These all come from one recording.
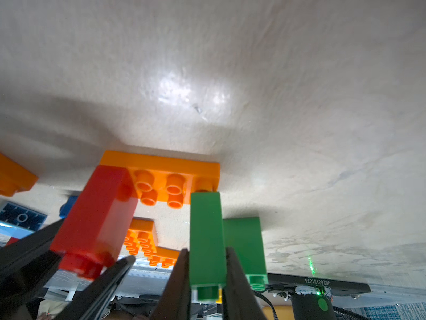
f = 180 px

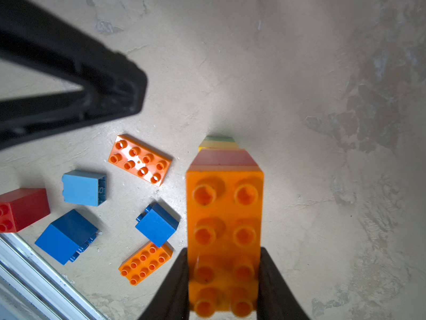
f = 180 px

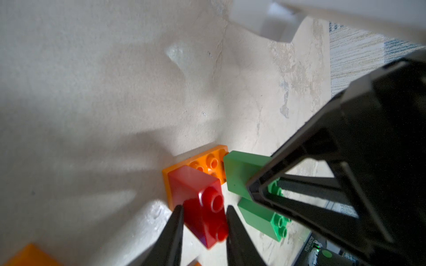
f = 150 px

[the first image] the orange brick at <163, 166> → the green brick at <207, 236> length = 4.0 centimetres
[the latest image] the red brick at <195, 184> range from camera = 8.5 centimetres
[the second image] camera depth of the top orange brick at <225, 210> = 8.3 centimetres
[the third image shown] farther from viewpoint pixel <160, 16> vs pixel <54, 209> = pixel <160, 16>
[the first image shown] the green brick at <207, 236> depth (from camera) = 8.1 centimetres
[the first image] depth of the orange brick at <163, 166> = 9.6 centimetres
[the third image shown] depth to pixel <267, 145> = 19.6 centimetres
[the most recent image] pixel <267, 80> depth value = 19.8 centimetres
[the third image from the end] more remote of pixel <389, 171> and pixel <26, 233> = pixel <26, 233>
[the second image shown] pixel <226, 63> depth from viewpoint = 19.5 centimetres
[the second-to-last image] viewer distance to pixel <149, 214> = 21.8 centimetres
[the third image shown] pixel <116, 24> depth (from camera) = 8.7 centimetres
